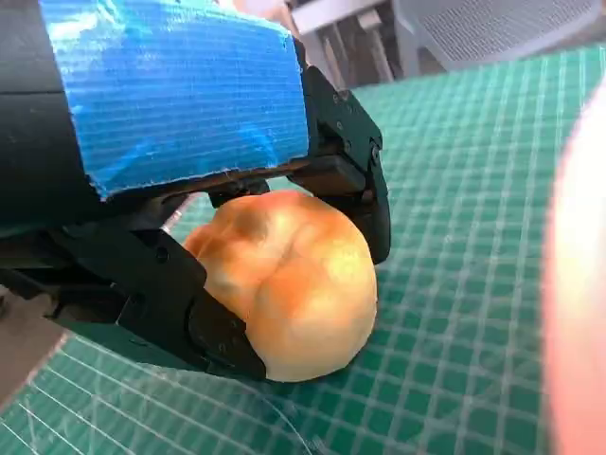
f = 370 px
The spot at pixel column 481, row 27 closer than the spot at pixel column 243, row 302? Answer: Nope
Find the real distance, not the image one, between the spot at pixel column 68, row 336 and the spot at pixel column 243, row 302. A rough figure will do. Answer: The direct distance between the spot at pixel column 68, row 336 and the spot at pixel column 243, row 302 works out to 16 cm.
Depth estimate for the spot at pixel column 53, row 359, please. A rough figure will do. Answer: Measured from the camera, the spot at pixel column 53, row 359 is 21 cm away.
How far would I have to move to get from the spot at pixel column 474, row 73 to the spot at pixel column 53, row 359 in a straight line? A rough figure will do. Answer: A straight line from the spot at pixel column 474, row 73 to the spot at pixel column 53, row 359 would be 32 cm long.
